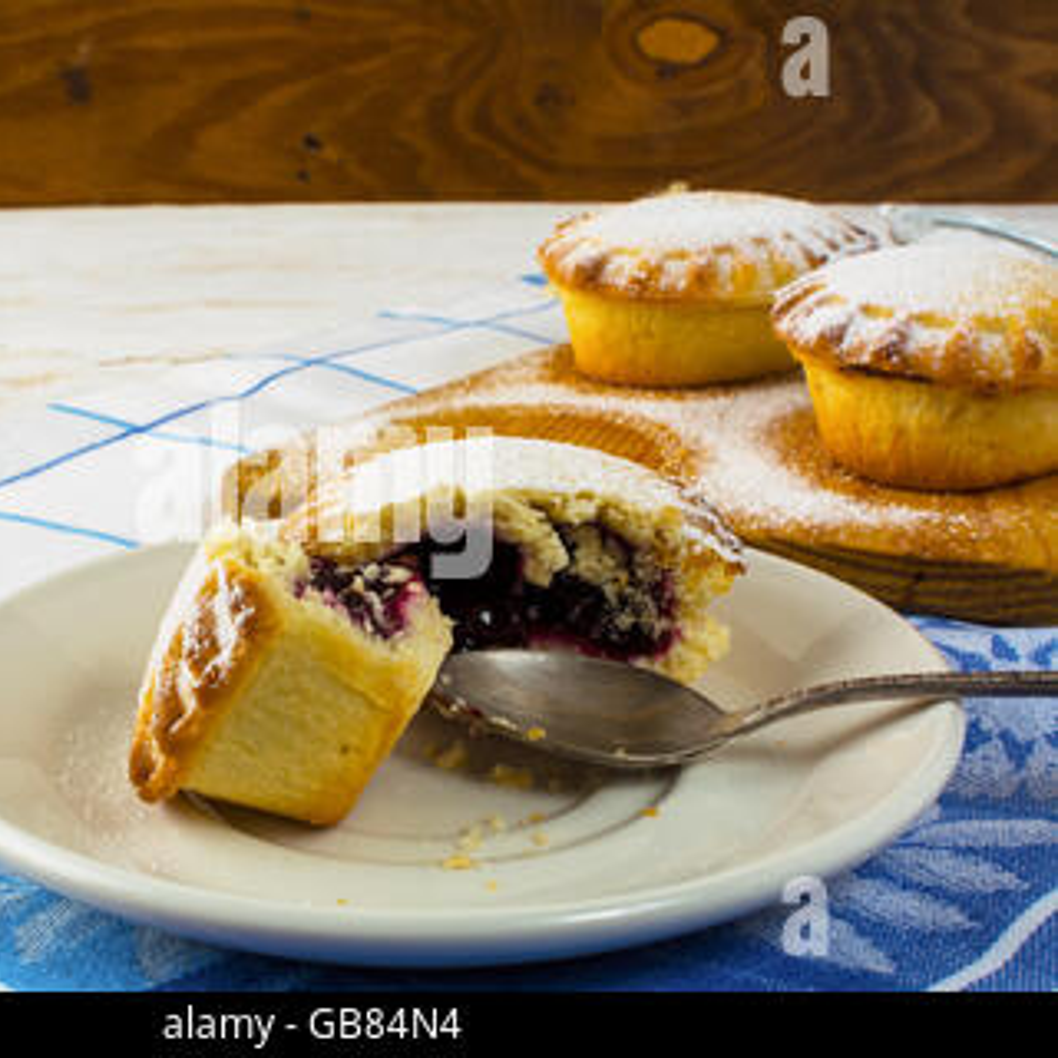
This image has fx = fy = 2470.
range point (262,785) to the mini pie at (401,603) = 4 centimeters.
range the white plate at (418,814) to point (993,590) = 17 centimeters.
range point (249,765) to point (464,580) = 6 centimeters.
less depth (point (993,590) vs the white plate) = The white plate.
